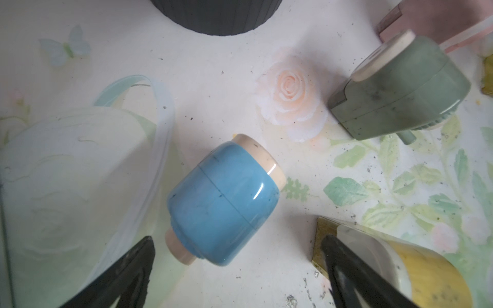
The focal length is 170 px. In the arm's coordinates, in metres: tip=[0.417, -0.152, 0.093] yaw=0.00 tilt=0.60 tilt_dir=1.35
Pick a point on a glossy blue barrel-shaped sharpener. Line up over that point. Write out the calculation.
Glossy blue barrel-shaped sharpener: at (224, 199)
Spot straight below the gripper: (239, 242)
Offset right in the image ≈ -0.010 m
Offset up in the image ≈ 0.024 m
Image right, in the arm's axes = (cos(yaw), sin(yaw)) = (cos(0.00), sin(0.00)) = (1.000, 0.000)
Image up, in the arm's axes = (-sin(yaw), cos(yaw)) = (0.000, 1.000)
Move = offset right × image right + offset up × image up = -0.010 × (1.000, 0.000) + 0.024 × (0.000, 1.000) = (-0.010, 0.024) m
Target = tip + move = (0.417, -0.152) + (-0.010, 0.024) = (0.407, -0.128) m
Length of the move = √((-0.010)² + 0.024²) = 0.026 m
Lined up already (within 0.02 m)? 0.026 ≥ 0.02, so no
